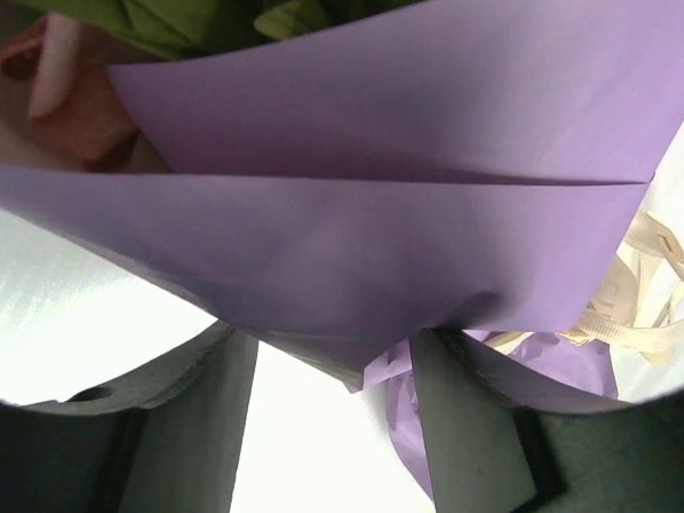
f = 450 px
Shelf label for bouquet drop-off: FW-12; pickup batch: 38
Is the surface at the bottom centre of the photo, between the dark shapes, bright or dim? Very bright, nearly white
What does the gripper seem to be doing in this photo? Handling a wrapped bouquet
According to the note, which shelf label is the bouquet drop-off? FW-12
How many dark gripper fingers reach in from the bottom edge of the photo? There are two gripper fingers.
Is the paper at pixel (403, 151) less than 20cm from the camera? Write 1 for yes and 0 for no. 1
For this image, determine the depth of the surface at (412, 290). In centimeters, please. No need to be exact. 11
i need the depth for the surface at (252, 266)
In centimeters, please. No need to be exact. 10
